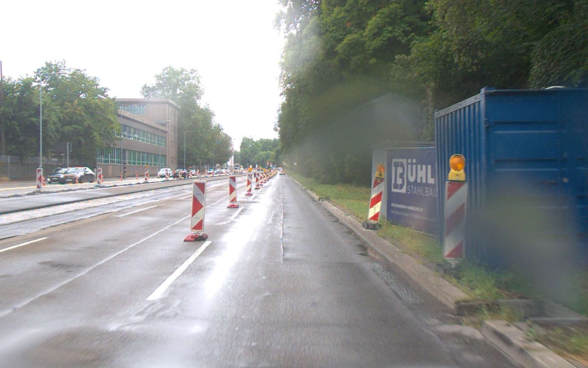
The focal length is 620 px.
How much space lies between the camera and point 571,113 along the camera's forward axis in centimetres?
820

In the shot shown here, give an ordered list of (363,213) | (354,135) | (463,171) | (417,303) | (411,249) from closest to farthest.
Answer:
(417,303), (463,171), (411,249), (363,213), (354,135)

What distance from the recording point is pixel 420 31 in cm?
2798

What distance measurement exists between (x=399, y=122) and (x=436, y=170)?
1033 cm

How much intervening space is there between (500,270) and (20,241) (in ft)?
30.5

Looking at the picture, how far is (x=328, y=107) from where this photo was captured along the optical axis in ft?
172

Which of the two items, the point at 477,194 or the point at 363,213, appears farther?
the point at 363,213

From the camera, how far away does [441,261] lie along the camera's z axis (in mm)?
9363

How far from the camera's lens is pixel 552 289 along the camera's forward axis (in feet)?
23.8

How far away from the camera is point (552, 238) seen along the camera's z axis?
27.1 feet

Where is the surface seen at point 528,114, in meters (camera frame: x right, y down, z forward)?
(3.12, -0.88, 8.22)

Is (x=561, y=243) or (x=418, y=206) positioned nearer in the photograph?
(x=561, y=243)

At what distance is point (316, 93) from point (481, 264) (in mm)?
48564

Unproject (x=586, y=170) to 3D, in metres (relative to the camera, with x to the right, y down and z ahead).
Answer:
(3.90, -0.17, 8.22)

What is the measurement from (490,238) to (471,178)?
1.05 m

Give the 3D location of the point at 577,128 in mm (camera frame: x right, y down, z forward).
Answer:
(3760, -701, 8194)

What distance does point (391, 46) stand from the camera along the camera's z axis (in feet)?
90.5

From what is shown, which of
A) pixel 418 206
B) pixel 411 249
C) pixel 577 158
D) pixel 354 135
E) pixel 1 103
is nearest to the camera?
pixel 577 158

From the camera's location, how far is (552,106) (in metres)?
8.20

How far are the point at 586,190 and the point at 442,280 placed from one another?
7.55ft

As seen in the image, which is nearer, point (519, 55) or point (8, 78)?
point (519, 55)

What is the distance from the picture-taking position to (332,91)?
173 feet

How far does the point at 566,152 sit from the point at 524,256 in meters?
1.43
